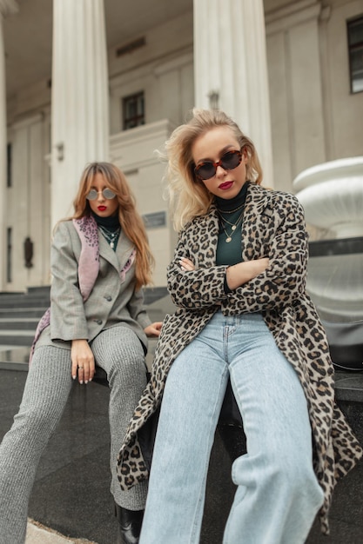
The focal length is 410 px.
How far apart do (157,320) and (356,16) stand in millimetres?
11180

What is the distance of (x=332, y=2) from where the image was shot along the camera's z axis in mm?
11094

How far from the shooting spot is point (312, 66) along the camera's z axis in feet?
37.0

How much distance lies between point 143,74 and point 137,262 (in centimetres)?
1400

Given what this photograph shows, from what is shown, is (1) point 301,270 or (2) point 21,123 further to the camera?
(2) point 21,123

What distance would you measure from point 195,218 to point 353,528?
4.23 ft

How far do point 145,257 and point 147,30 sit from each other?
47.3ft

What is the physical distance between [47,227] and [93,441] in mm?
15729

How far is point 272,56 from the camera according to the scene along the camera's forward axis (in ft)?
38.5

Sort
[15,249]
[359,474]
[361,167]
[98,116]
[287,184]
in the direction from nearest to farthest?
[359,474] → [361,167] → [98,116] → [287,184] → [15,249]

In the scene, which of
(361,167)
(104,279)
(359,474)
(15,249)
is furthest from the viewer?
(15,249)

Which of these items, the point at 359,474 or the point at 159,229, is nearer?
the point at 359,474

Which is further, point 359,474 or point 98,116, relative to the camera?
point 98,116

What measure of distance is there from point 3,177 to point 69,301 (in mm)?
10472

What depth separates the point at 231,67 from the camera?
6.84m

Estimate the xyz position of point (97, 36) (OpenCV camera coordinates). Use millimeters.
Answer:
(-1817, -5066, 8867)

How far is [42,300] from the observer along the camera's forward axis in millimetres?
7641

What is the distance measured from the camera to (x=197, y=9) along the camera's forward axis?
7258 mm

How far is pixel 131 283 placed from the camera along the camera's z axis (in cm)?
217

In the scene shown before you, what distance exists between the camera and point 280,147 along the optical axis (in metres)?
11.6

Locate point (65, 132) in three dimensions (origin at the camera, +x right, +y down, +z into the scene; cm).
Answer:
(-238, -288, 848)

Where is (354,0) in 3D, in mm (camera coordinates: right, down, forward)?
(4574, -7183, 10883)

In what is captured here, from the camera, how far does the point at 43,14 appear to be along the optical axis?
13547 mm
